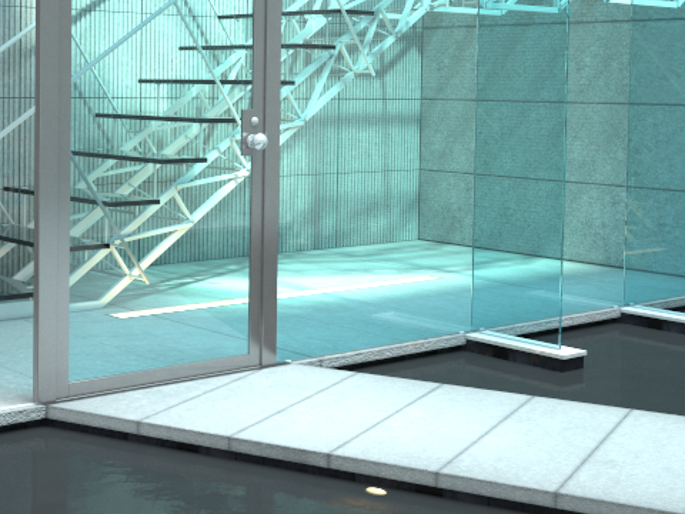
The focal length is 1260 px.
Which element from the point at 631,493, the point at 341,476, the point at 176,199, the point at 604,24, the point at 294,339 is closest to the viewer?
the point at 631,493

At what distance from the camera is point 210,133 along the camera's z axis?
376cm

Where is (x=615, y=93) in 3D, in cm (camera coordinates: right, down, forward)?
(108, -66, 517)

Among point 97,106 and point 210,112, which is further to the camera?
point 210,112

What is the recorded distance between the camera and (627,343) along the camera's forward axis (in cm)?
489

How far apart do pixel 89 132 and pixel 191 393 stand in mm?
800

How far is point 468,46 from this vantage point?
4522 millimetres

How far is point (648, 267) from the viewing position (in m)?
5.25

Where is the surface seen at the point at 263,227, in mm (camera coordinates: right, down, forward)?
(-246, -91, 3936)

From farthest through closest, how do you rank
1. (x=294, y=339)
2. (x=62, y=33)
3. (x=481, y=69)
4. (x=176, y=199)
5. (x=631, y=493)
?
(x=481, y=69) > (x=294, y=339) > (x=176, y=199) > (x=62, y=33) > (x=631, y=493)

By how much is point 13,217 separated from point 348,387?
2.35m

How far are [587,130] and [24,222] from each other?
7.70ft

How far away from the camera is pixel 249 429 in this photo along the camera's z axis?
329 cm

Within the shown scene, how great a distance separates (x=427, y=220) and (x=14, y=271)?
207 cm

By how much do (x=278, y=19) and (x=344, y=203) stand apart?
2.18 feet

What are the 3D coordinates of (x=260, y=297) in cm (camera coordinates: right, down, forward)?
(-26, 13, 397)

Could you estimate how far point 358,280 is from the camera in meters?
4.26

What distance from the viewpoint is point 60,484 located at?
9.73ft

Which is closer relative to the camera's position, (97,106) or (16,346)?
(97,106)

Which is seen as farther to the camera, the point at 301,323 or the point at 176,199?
the point at 301,323

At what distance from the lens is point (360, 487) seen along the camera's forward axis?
3.06 metres

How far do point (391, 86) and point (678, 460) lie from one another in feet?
5.37

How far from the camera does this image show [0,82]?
5386 millimetres
